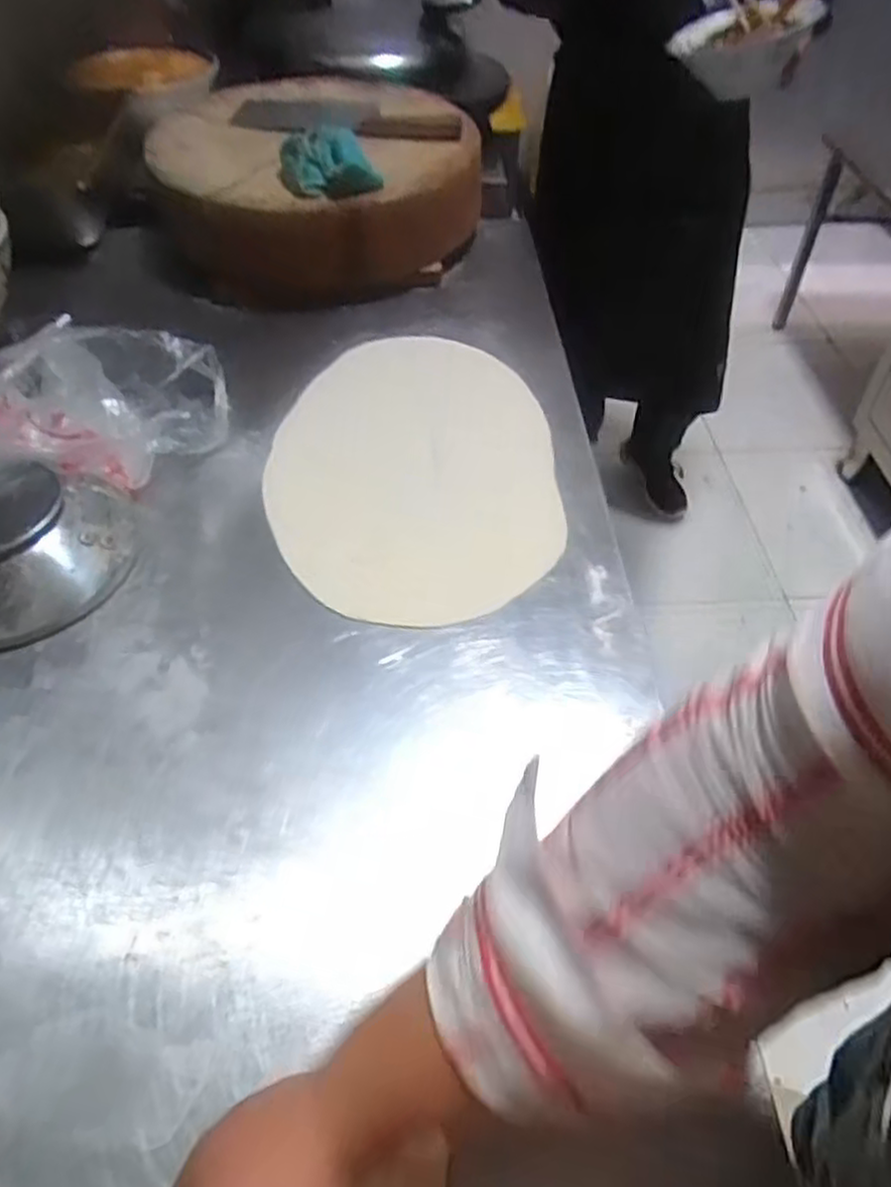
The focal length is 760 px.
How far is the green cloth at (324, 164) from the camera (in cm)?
87.0
